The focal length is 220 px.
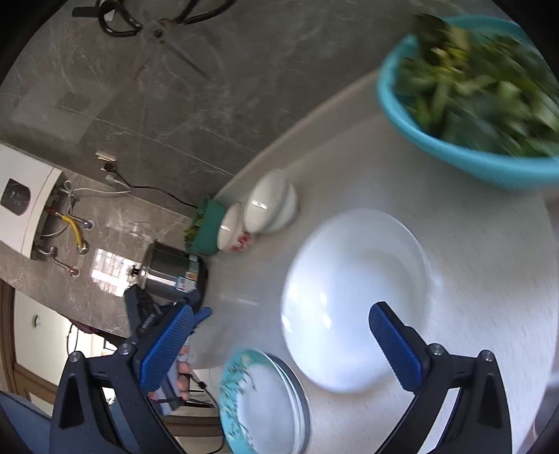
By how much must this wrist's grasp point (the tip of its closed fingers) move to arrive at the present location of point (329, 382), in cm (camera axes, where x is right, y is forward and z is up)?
(4.6, 3.7, -9.5)

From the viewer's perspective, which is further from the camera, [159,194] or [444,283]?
[159,194]

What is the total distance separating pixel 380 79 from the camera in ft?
0.479

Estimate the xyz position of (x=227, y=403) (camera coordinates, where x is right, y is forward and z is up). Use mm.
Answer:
(-90, 288, -280)

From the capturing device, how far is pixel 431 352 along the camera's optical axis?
60mm

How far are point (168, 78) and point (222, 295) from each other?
18.19 inches

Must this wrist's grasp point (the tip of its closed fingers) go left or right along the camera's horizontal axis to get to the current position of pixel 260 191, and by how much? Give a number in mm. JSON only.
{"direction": "left", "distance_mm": 36}

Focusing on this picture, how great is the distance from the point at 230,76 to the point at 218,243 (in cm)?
32.9

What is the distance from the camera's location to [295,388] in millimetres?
208

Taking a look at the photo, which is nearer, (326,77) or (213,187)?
(326,77)

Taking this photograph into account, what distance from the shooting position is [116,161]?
46.9cm

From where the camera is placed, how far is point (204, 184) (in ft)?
1.855

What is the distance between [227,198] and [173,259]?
0.235m

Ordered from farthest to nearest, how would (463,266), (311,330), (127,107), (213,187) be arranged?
(213,187), (127,107), (311,330), (463,266)

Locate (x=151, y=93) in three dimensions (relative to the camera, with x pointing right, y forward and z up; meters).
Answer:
(-0.230, 0.263, 0.269)

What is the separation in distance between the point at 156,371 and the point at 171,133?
1.499ft

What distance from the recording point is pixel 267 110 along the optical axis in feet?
0.998

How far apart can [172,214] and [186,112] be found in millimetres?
518

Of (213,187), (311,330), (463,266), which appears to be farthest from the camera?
(213,187)

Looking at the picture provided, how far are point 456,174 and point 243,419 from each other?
0.444 metres

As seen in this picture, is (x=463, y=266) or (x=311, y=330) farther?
(x=311, y=330)

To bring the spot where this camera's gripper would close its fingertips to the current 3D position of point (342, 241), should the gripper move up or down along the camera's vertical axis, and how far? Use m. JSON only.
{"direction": "up", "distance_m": 0.037}

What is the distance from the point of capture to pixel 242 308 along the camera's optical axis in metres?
0.381

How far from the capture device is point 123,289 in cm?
62.2

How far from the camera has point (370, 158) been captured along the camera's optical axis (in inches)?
9.47

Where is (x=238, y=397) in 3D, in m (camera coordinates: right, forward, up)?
(-0.072, 0.294, -0.267)

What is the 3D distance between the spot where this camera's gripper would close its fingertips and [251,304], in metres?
0.246
